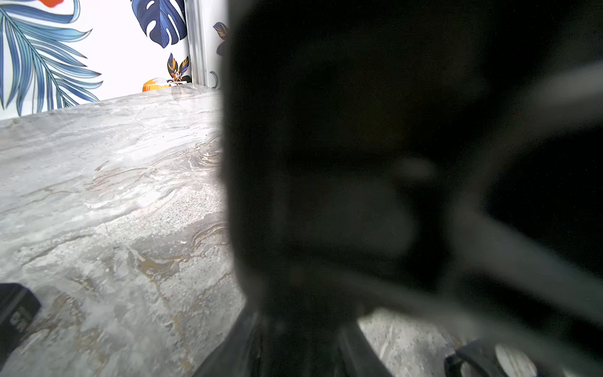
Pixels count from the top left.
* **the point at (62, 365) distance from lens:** 12cm
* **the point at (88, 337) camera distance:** 13cm
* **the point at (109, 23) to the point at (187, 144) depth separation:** 10cm
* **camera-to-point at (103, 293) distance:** 15cm
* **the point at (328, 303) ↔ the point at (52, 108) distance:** 57cm
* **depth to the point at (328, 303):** 7cm
